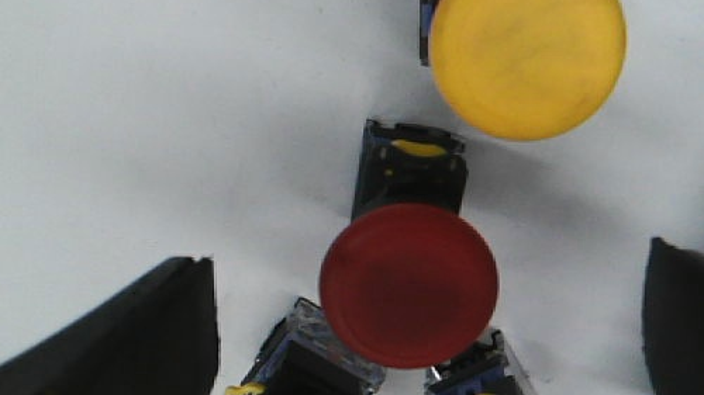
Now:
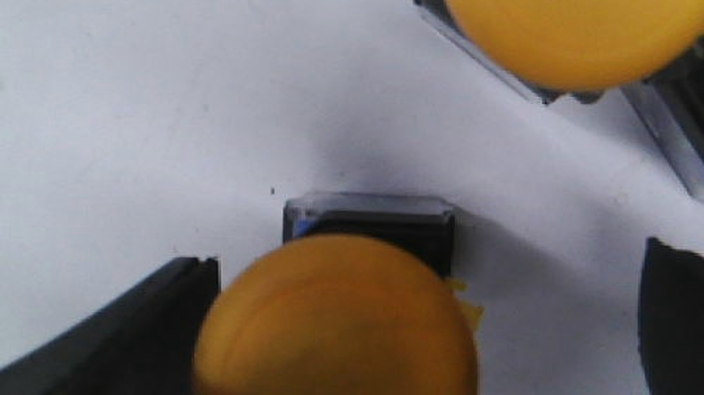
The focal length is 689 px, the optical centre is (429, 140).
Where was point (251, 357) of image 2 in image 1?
[476, 33]
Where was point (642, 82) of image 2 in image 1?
out of view
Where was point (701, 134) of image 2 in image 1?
out of view
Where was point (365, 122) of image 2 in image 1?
out of view
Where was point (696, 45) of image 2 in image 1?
out of view
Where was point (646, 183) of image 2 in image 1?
out of view
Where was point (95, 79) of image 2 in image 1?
out of view
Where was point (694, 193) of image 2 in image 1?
out of view
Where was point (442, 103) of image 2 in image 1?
out of view
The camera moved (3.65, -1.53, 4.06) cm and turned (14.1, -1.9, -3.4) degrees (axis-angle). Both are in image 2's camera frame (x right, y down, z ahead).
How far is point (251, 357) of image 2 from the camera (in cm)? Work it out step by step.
Match in image 1: (476, 33)
Lens distortion: small
With the camera's turn undone = (476, 33) rotated by (-14.1, 1.9, 3.4) degrees = (500, 207)
Parallax in x = 500 - 251 = 249 px
Pixels from centre = 500 - 429 = 71 px
Depth = (focal length * move right - pixels from centre * move ahead) / parallax = (689 * 3.65 - 71 * 4.06) / 249 = (2514.85 - 288.26) / 249 = 2226.59 / 249 = 8.9 cm
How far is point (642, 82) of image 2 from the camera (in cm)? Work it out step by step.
Match in image 1: out of view, so can't triangulate
Depth by eye ≈ 14.3 cm
